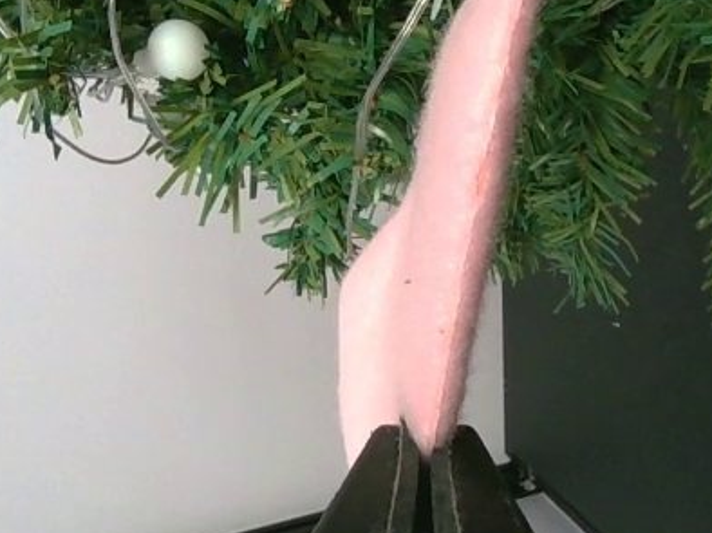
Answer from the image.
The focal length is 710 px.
The photo shows the ornament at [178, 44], relative to the pink felt bow, on the left.
the depth move for the ornament to reach the pink felt bow, relative to the camera, is closer
Vertical direction in the photo, the pink felt bow to the ornament: up.
